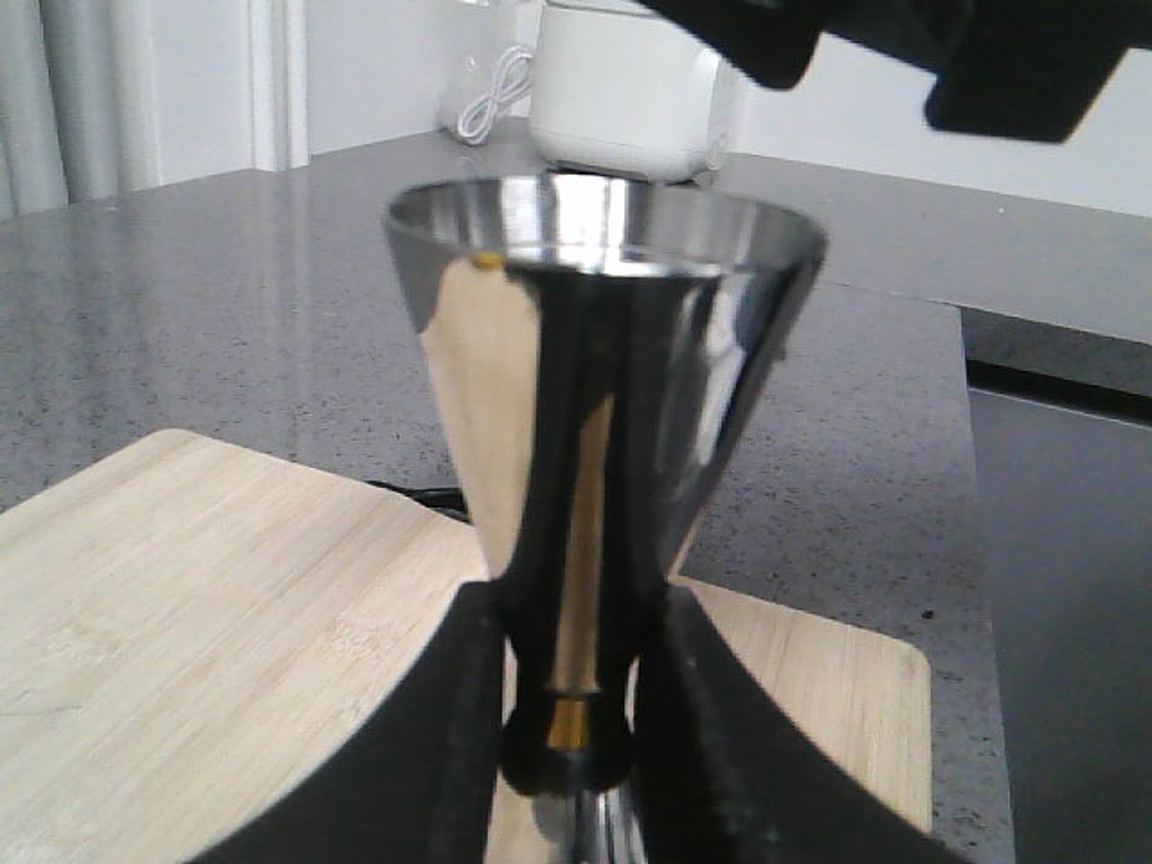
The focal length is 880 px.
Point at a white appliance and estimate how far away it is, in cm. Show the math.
Position in the image: (634, 99)
Endpoints: (533, 75), (734, 104)
Apparent size = sqrt((734 - 533)**2 + (104 - 75)**2) = 203 px
True size ~ 21.8 cm
Depth = focal length * true size / apparent size = 880 * 21.8 / 203 = 94.5 cm
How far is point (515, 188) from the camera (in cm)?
11.1
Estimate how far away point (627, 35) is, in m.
0.884
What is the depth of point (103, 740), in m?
0.206
